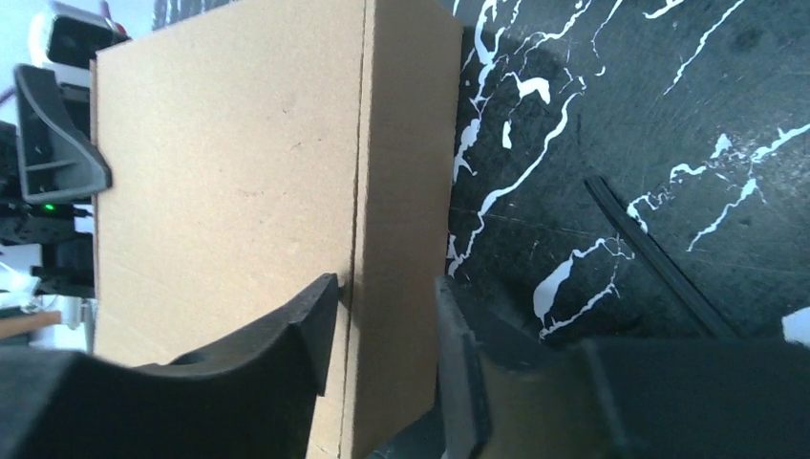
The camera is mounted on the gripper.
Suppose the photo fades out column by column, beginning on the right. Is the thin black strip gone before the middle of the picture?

Yes

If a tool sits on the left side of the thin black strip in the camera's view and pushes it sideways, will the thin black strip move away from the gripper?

Yes

